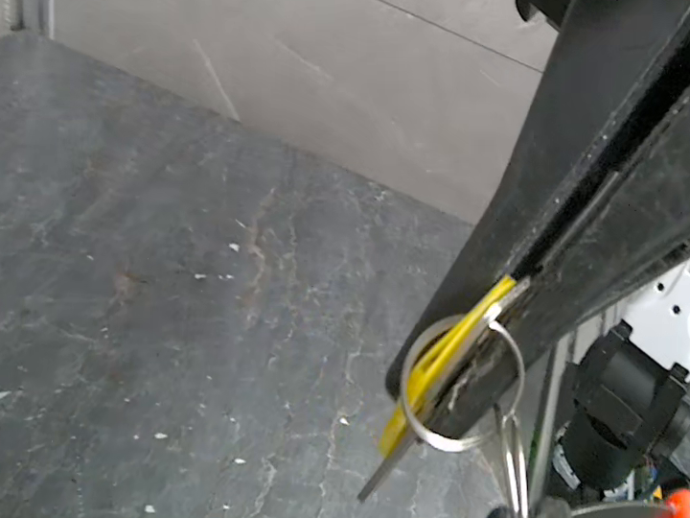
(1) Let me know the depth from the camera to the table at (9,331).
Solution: 56.9 centimeters
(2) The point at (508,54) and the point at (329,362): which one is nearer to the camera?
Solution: the point at (329,362)
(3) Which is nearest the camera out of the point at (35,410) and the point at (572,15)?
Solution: the point at (572,15)
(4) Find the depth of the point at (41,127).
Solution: 75.3 centimeters
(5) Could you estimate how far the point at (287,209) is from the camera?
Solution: 72.4 centimeters
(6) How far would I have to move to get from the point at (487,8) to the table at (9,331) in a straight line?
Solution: 50.5 centimeters
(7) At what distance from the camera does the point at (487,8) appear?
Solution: 67.9 centimeters
